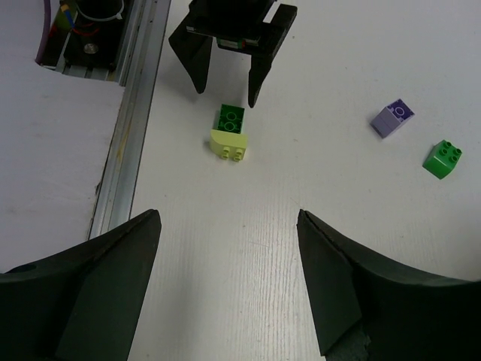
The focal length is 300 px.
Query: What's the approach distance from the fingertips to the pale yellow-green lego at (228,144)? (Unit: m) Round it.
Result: About 0.18 m along the axis.
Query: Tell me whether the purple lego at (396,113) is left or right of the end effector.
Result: From what I can see, right.
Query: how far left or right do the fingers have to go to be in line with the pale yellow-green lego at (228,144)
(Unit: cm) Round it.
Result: 1 cm to the left, more or less.
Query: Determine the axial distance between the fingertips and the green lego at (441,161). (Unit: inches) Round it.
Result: Approximately 8 in.
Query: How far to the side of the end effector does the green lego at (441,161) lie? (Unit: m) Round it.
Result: Something like 0.29 m to the right.
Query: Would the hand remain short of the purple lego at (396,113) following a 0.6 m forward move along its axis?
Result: no
